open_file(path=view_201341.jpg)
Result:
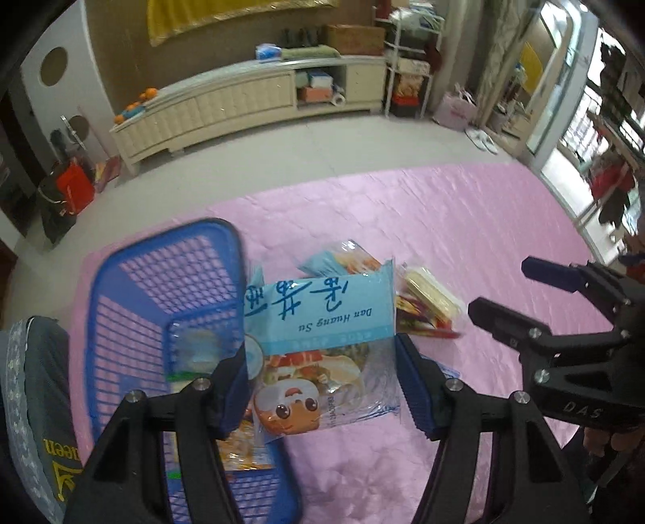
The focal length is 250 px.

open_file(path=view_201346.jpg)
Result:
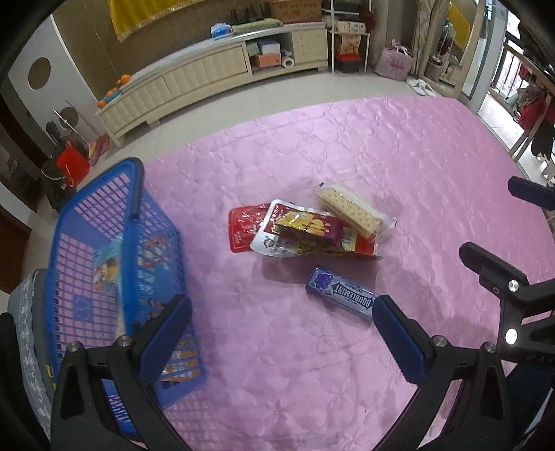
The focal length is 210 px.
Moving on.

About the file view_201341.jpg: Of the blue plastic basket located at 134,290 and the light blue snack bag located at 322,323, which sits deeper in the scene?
the blue plastic basket
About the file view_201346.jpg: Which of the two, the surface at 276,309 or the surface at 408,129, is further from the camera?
the surface at 408,129
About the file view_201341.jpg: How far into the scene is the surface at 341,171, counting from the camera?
1078 mm
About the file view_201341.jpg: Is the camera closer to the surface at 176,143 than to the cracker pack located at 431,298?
no
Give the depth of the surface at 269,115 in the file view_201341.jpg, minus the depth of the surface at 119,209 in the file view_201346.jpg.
981 mm
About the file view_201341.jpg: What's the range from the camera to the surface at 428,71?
1078 mm
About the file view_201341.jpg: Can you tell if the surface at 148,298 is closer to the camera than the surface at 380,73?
yes
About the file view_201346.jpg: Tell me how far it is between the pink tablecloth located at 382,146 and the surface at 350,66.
1401 mm
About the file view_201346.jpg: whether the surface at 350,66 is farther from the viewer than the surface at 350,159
yes
